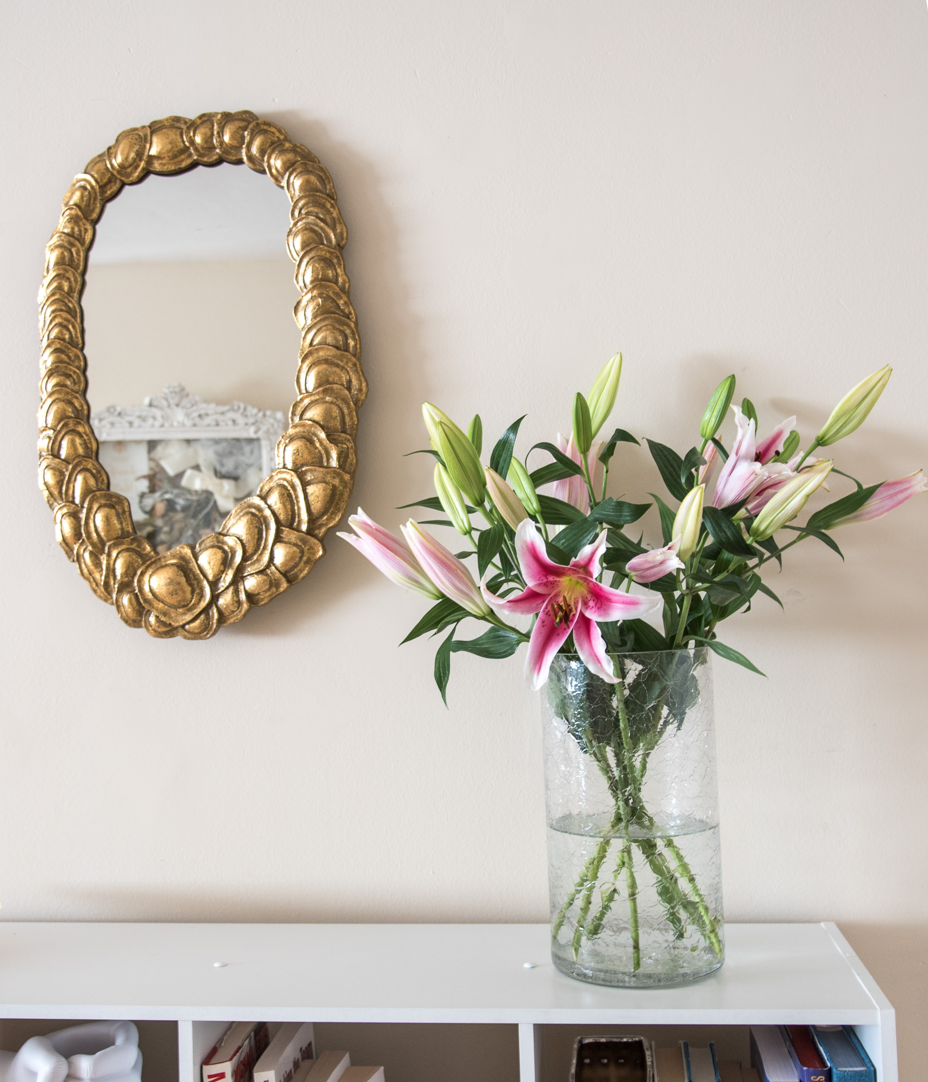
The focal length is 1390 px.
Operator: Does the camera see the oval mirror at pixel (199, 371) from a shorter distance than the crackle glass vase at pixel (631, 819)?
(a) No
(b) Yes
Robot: a
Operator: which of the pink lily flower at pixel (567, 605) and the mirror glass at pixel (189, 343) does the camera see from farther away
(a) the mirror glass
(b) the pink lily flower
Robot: a
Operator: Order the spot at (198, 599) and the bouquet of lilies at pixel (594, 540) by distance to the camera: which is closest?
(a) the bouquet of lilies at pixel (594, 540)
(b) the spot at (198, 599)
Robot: a
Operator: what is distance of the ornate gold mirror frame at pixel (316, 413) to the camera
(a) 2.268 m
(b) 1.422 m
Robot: b
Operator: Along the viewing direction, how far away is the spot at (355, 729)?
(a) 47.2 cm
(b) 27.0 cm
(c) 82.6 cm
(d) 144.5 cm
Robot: d
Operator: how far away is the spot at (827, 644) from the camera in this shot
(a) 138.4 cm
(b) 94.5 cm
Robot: a
